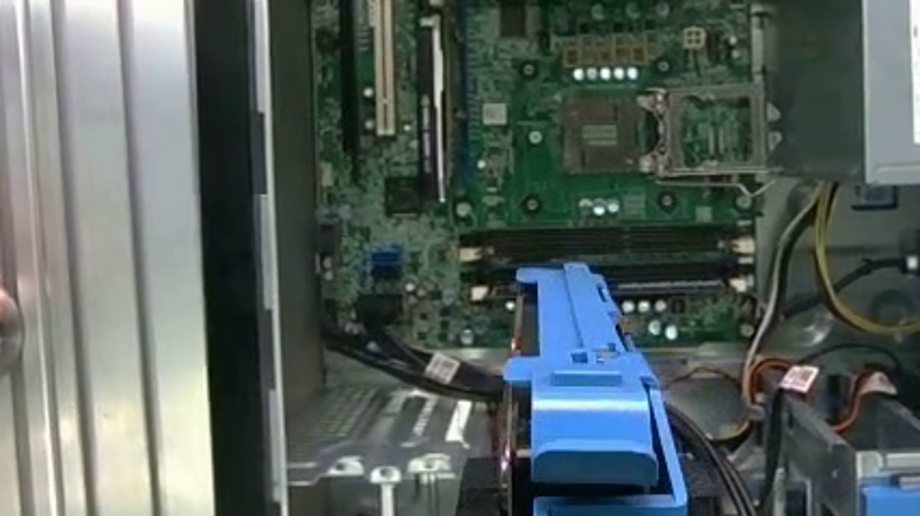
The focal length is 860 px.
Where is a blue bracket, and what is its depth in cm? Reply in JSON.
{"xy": [607, 514], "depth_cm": 12.2}
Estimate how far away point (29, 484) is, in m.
0.510
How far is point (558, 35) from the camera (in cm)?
47.6
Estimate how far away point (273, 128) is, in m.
0.336
